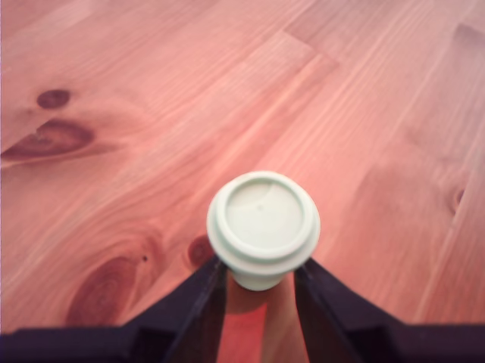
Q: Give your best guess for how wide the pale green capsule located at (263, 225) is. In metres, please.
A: 0.035 metres
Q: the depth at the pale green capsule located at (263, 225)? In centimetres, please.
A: 10.8 centimetres
